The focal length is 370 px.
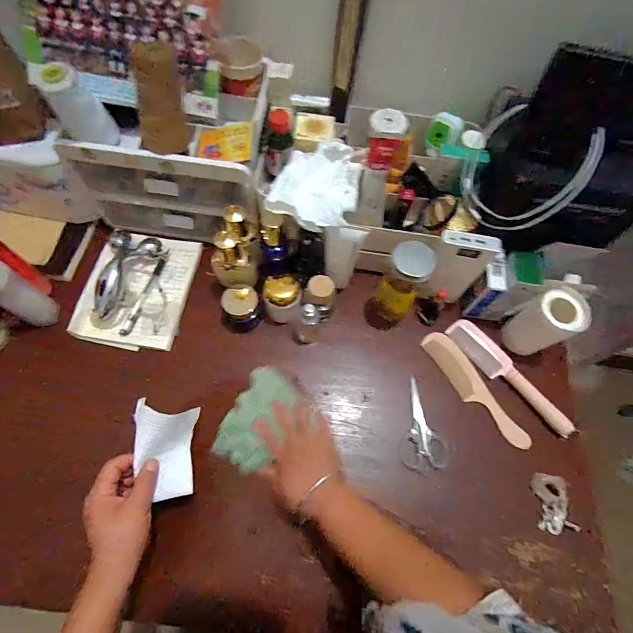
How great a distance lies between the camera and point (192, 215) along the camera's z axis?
1.993 feet

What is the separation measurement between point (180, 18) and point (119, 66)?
103 mm

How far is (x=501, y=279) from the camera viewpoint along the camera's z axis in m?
0.529

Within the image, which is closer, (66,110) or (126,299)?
(66,110)

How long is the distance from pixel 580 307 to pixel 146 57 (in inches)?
25.20

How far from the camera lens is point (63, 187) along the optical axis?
0.588m

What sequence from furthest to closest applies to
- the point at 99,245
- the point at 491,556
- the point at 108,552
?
the point at 99,245 → the point at 491,556 → the point at 108,552

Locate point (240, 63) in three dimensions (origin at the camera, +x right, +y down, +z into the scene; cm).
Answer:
(-10.5, -34.8, 50.3)

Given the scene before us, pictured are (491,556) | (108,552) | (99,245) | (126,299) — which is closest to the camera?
(108,552)

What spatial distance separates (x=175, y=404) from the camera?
21.26 inches

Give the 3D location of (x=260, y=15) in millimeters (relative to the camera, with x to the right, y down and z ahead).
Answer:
(-75, -405, 491)

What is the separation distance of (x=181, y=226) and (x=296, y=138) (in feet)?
0.782

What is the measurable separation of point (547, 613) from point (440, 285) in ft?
1.465

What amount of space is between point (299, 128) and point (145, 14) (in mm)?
230

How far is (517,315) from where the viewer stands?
573 mm

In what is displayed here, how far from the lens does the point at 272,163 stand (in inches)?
21.20

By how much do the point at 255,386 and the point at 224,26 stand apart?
0.484m

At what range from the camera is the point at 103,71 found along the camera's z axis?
0.477 metres

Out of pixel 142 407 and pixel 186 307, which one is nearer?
pixel 142 407

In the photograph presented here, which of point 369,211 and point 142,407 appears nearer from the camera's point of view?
point 142,407

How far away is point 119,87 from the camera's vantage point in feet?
1.589

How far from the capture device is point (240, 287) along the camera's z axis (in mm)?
559

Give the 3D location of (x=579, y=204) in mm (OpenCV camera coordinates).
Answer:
(356, -151, 494)
